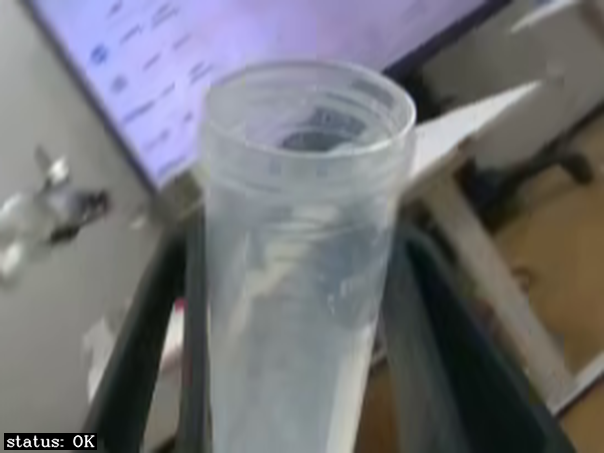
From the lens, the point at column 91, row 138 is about 9.7ft away.
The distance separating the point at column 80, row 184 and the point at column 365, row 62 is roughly 4.2ft.
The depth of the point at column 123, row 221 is 10.0ft.
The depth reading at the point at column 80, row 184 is 9.6ft.
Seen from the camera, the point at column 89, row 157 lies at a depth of 9.7ft.
